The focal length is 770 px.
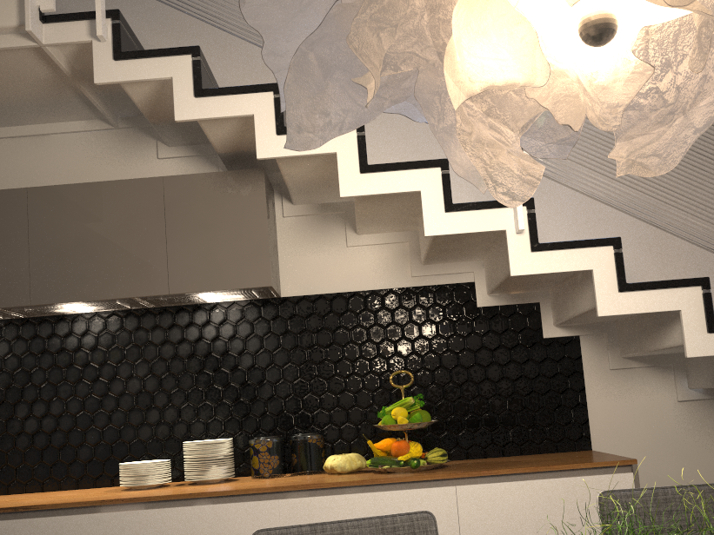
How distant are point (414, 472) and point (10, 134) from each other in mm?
2540

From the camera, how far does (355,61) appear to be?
133cm

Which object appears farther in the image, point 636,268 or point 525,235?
point 636,268

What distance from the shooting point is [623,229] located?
370 cm

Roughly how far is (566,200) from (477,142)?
264 cm

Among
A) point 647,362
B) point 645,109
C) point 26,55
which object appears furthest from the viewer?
point 647,362

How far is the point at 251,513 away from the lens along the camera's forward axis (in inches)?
114

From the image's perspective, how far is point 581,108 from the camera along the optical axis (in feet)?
4.07

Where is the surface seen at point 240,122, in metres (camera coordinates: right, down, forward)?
(-0.46, -0.57, 3.09)

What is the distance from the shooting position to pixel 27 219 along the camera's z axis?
11.1 ft

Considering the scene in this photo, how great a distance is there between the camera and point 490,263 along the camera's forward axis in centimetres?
346

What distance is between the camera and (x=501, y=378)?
3562 millimetres

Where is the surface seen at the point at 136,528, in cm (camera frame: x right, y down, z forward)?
(-85, 100, 290)

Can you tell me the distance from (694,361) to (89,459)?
2.81 metres

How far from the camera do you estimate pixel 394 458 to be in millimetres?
3103

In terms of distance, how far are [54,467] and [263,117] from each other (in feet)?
6.35

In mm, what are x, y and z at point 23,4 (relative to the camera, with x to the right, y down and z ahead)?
(-1234, -969, 2916)

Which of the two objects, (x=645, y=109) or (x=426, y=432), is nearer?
(x=645, y=109)

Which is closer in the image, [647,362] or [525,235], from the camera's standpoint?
[525,235]

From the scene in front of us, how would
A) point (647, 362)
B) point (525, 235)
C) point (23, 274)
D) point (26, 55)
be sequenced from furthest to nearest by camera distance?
point (647, 362), point (23, 274), point (26, 55), point (525, 235)

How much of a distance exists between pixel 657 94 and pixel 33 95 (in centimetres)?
300

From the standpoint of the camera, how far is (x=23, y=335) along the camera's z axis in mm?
3640

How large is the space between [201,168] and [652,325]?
2191 millimetres
